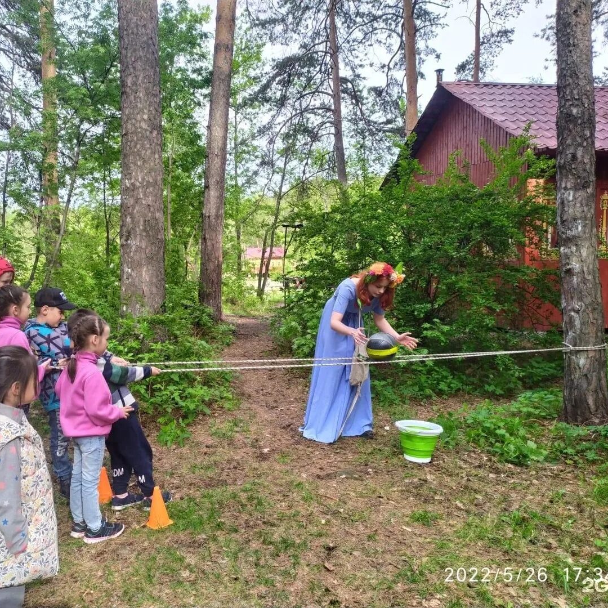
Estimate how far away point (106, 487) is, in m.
4.01
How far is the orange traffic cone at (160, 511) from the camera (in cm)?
352.9
